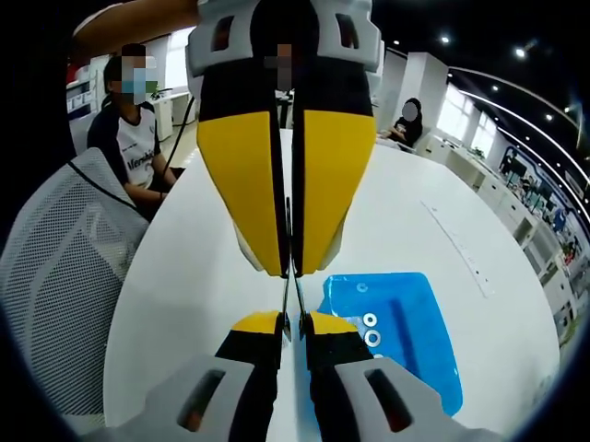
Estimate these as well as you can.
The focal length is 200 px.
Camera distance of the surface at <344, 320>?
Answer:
It's roughly 3.5 in from the lens.
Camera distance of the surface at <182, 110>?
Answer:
It's roughly 114.7 in from the lens.
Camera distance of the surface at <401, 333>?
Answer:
It's roughly 6.9 in from the lens.
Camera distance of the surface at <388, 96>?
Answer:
It's roughly 125.7 in from the lens.
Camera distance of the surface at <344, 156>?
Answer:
It's roughly 1.8 in from the lens.
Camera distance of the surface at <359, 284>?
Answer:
It's roughly 6.8 in from the lens.
